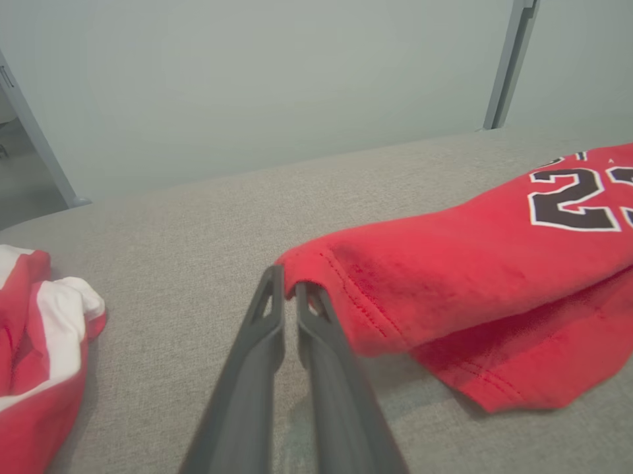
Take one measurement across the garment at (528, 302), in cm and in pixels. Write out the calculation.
True size ≈ 13.0 cm
Opposite edges: (491, 190), (563, 405)
Apparent size = √((563 − 491)² + (405 − 190)²) = 227 px
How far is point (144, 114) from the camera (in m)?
0.600
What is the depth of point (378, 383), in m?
0.178
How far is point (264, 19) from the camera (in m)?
0.544
